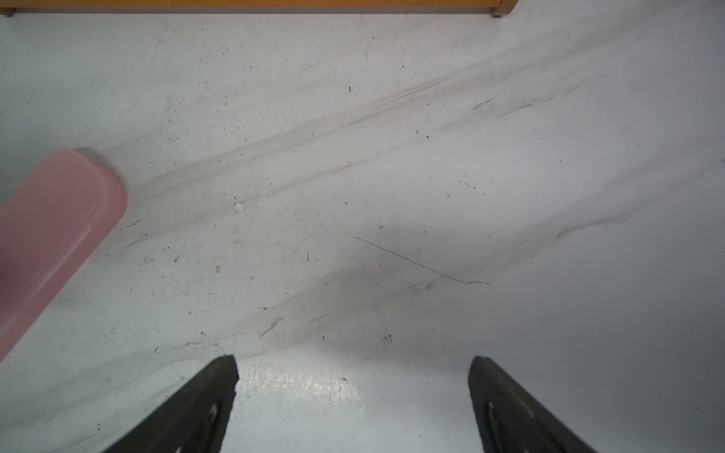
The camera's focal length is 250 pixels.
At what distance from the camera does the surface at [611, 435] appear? Roughly 15.8 centimetres.
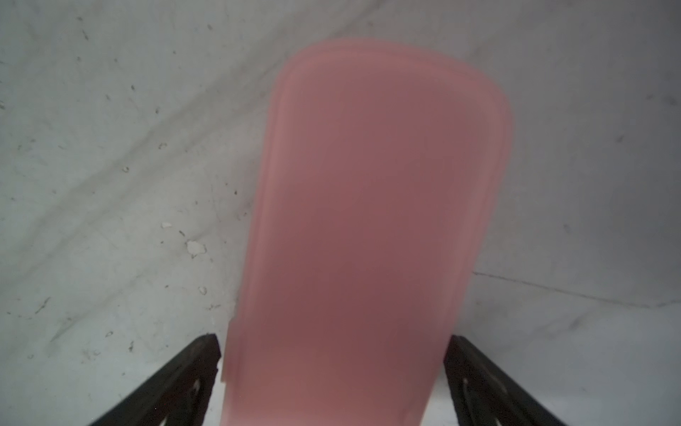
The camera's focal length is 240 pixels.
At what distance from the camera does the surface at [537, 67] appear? Roughly 8.1 centimetres.
